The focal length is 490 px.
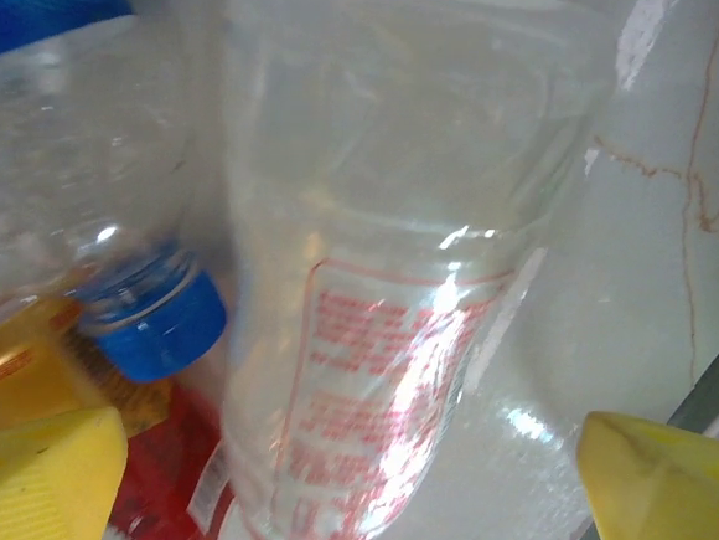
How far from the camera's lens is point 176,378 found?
0.150 meters

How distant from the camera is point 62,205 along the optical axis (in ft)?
0.277

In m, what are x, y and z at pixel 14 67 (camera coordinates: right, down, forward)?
(-0.051, -0.030, 0.069)

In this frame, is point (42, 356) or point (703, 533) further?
point (42, 356)

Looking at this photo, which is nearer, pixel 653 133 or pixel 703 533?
pixel 703 533

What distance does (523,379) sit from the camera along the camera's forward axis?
0.486 feet

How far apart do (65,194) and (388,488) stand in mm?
83

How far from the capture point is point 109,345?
0.109 meters

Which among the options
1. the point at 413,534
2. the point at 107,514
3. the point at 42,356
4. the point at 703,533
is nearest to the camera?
the point at 703,533

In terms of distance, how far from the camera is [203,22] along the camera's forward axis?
0.109m

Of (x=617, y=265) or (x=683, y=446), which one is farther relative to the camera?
(x=617, y=265)

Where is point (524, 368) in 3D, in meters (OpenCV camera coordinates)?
(0.049, 0.029, 0.146)

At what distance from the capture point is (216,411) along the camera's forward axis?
0.521 feet

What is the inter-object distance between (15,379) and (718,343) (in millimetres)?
178

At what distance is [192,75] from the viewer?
0.377 feet

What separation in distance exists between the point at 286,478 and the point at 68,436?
0.042 meters

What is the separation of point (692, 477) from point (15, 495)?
93mm

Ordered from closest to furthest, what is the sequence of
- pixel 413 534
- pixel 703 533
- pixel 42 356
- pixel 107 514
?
pixel 703 533, pixel 107 514, pixel 42 356, pixel 413 534

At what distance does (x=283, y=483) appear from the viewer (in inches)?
3.94

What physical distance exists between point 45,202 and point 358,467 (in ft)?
0.244

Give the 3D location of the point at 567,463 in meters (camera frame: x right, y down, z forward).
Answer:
(0.069, 0.064, 0.164)

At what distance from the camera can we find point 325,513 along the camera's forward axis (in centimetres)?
10.2

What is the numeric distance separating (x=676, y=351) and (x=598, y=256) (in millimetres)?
40
